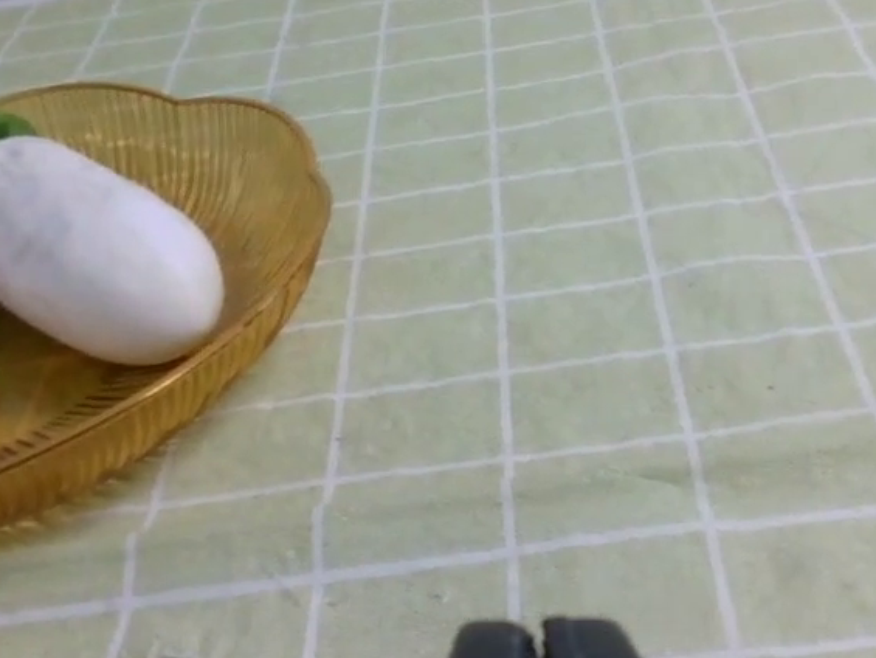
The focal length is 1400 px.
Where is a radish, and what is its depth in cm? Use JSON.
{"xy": [73, 244], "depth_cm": 40.8}
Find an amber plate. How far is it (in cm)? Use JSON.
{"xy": [191, 138], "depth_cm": 49.8}
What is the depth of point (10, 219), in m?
0.424
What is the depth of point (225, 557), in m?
0.352
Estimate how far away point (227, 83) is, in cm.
61.8
